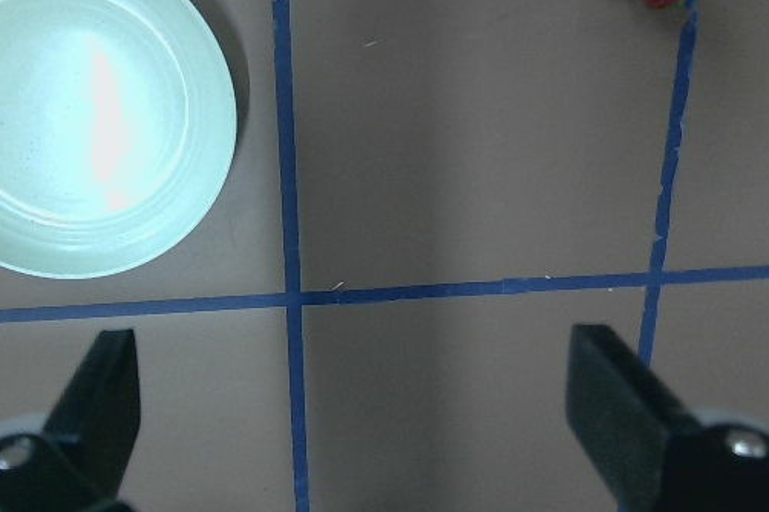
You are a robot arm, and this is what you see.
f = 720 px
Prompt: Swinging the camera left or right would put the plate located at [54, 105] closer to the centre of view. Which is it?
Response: left

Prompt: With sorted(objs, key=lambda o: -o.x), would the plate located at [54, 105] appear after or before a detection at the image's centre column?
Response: after

